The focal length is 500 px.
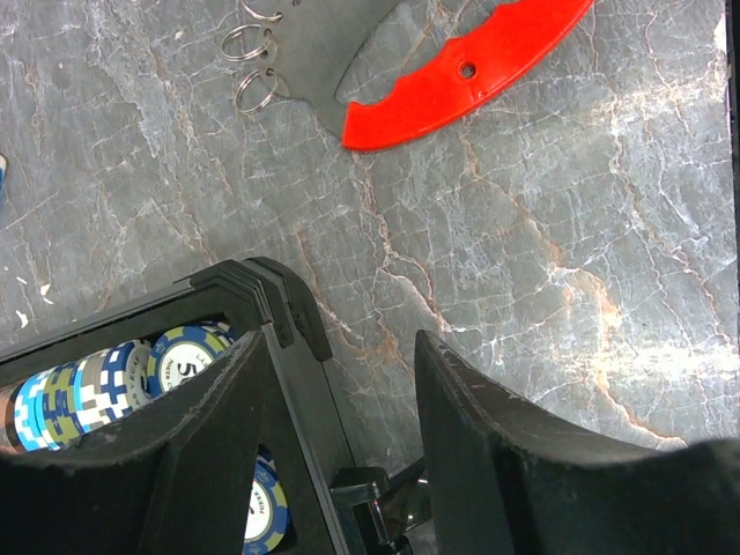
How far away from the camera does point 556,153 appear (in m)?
0.20

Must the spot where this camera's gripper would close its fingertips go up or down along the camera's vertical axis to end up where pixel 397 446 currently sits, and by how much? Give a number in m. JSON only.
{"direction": "down", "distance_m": 0.058}

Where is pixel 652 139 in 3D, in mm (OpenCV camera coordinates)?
(106, -52, 193)

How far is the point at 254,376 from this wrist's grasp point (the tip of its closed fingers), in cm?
3.1

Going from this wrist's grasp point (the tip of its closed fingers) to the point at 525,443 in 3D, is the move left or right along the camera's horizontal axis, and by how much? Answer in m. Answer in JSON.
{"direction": "right", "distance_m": 0.031}

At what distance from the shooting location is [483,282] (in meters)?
0.21

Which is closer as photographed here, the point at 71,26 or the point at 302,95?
the point at 302,95

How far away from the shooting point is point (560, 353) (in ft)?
0.68

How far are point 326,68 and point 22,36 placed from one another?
178mm

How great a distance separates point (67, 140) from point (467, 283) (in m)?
0.22

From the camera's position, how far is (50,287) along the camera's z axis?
27.0 centimetres

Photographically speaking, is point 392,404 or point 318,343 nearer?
point 318,343

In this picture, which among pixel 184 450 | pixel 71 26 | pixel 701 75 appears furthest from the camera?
pixel 71 26

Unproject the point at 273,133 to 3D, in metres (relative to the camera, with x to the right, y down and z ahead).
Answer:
(-0.045, -0.067, 0.230)

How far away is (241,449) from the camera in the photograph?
10.8 centimetres

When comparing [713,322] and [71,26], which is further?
[71,26]

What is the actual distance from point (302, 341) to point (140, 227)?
11.9 centimetres

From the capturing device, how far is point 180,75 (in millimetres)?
239

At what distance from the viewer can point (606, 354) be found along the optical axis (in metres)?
0.20

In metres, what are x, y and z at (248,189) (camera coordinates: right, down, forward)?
(-0.058, -0.042, 0.235)

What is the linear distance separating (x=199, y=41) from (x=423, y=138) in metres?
0.12

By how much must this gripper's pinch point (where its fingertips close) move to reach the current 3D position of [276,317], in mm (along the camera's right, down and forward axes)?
(-24, -5, 30)

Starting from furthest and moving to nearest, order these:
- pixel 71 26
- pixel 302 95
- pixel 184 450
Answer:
pixel 71 26 > pixel 302 95 > pixel 184 450

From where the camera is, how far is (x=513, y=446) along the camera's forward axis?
0.223ft

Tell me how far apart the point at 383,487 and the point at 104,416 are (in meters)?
0.11

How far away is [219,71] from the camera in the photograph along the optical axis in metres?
0.23

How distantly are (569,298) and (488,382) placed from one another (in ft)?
0.38
